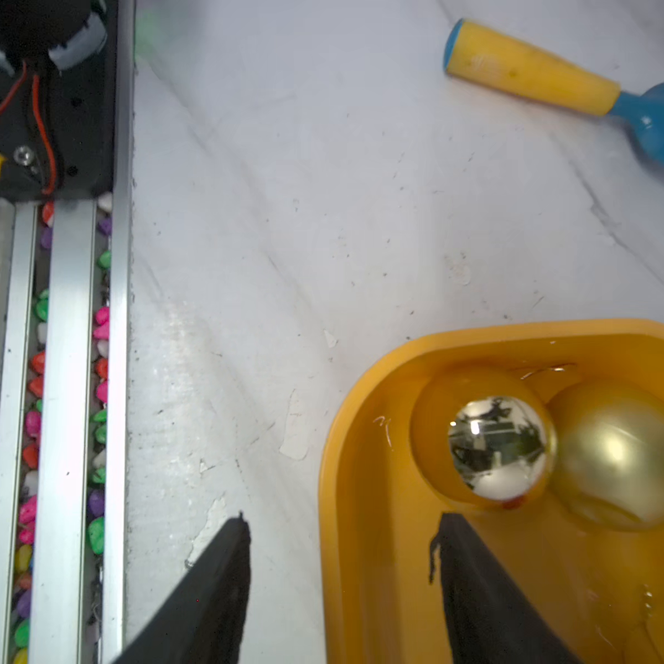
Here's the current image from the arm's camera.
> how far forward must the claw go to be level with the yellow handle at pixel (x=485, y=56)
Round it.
20 cm.
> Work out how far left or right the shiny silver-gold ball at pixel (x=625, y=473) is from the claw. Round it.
Right by 11 cm.
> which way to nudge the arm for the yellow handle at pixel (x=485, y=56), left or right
Right.
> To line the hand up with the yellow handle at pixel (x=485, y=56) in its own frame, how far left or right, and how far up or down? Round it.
Right by 8 cm / up by 12 cm.
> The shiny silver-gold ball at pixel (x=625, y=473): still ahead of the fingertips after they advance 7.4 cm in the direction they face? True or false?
False.
